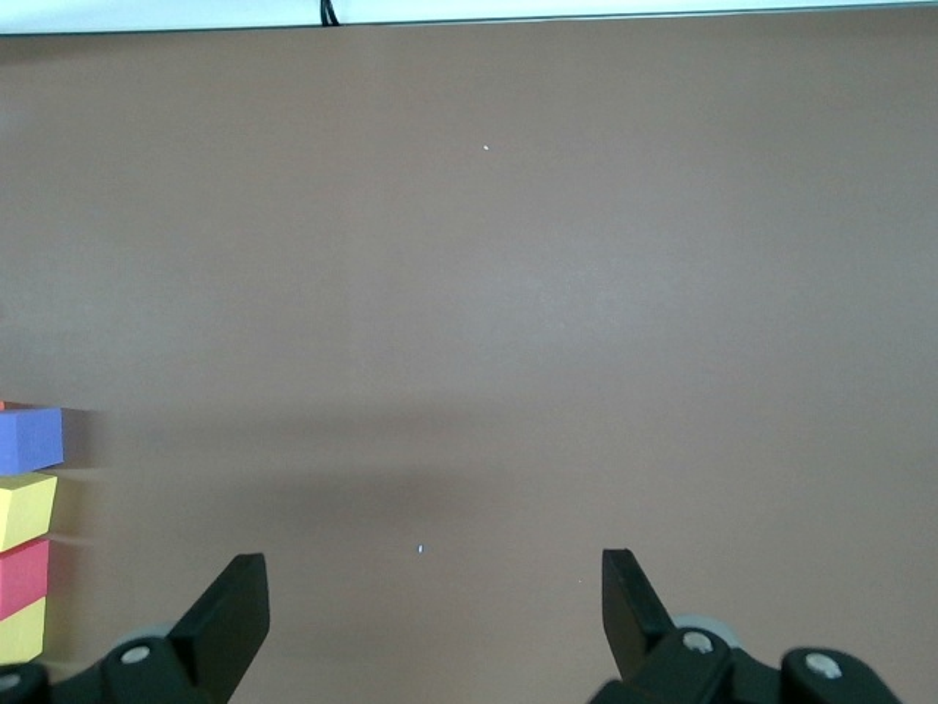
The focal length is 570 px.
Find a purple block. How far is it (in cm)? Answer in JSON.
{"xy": [30, 437], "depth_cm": 56.5}
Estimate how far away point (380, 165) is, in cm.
59.7
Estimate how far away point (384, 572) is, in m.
0.604
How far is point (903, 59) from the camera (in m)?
0.582
